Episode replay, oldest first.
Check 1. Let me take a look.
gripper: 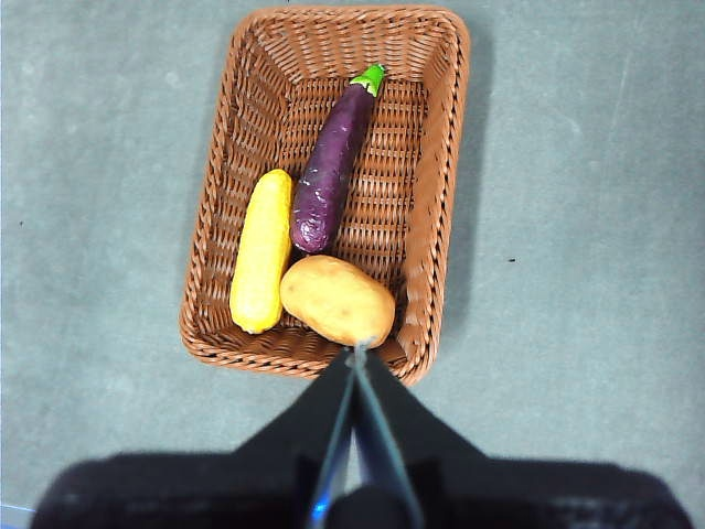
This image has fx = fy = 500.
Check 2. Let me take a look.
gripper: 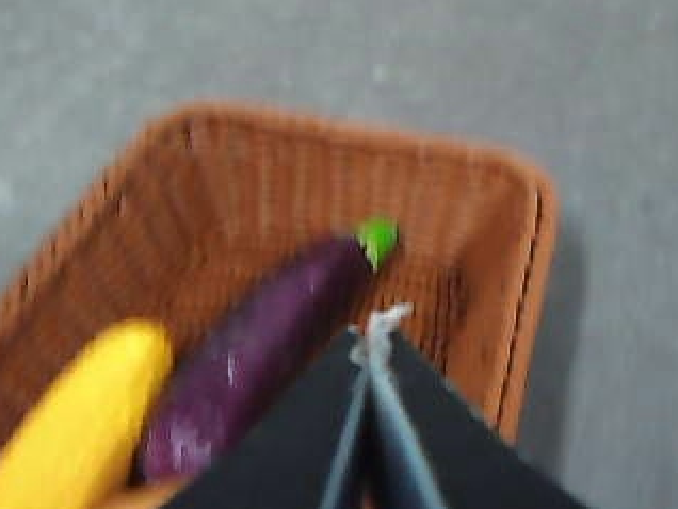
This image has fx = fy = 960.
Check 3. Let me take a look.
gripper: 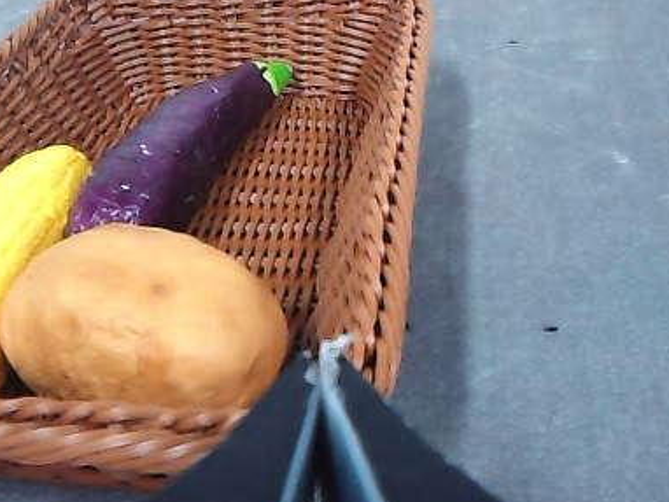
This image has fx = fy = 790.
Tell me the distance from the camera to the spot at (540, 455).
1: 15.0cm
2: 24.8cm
2
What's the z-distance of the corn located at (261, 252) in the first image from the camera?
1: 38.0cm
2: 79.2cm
1
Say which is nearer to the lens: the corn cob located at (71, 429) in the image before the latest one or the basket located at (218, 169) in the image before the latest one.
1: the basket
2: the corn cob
2
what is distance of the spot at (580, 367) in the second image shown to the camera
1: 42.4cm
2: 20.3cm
1
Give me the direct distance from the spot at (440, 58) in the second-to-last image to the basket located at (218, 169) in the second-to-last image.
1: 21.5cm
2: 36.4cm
1
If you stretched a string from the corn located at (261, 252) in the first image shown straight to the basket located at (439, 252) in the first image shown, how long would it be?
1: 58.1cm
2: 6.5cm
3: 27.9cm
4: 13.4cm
4
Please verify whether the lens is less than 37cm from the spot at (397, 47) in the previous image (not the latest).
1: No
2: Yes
1
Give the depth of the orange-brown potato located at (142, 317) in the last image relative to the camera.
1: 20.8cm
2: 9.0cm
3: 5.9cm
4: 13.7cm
1
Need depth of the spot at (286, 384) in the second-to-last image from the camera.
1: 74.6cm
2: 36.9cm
2
